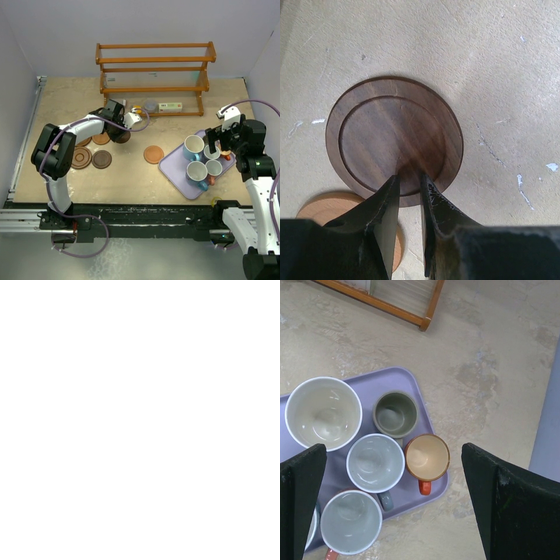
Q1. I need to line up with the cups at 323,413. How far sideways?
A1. Left 9.7cm

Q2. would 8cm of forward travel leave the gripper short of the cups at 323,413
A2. Yes

